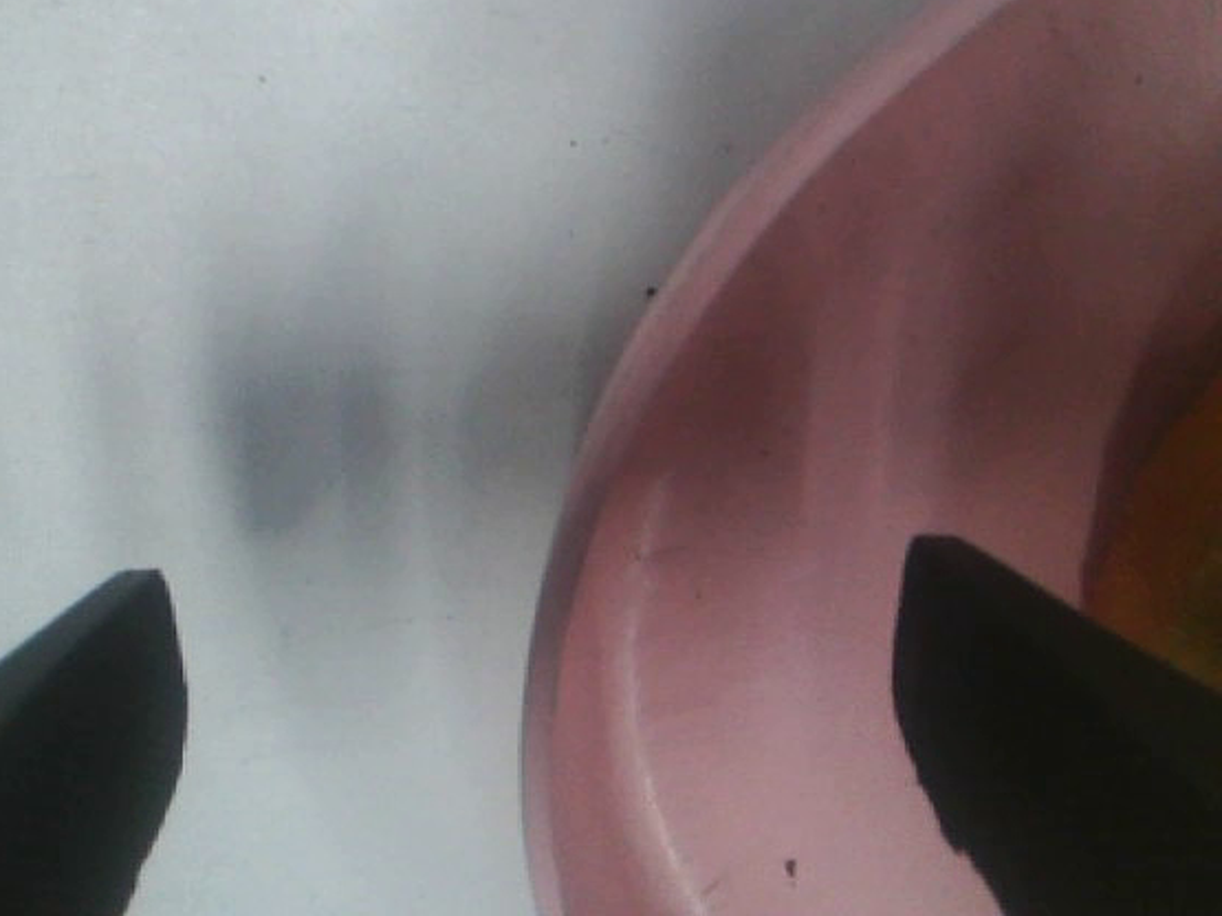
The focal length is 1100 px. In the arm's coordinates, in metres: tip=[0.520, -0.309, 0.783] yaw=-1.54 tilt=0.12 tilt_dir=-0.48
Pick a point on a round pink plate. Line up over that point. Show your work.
Round pink plate: at (588, 456)
Where the gripper would land: (509, 571)
Offset right in the picture: about 0.009 m
Offset up in the picture: about 0.016 m
Picture right, in the arm's axes = (cos(yaw), sin(yaw)) = (cos(-1.54), sin(-1.54)) = (0.031, -1.000)
Picture up, in the arm's axes = (-sin(yaw), cos(yaw)) = (1.000, 0.031)
Move = offset right * picture right + offset up * picture up = 0.009 * (0.031, -1.000) + 0.016 * (1.000, 0.031) = (0.016, -0.009) m
Goal = tip + move = (0.520, -0.309) + (0.016, -0.009) = (0.536, -0.318) m
Distance to move = sqrt(0.016^2 + (-0.009)^2) = 0.018 m
Lined up before moving (within 0.02 m)? 0.018 < 0.02, so yes
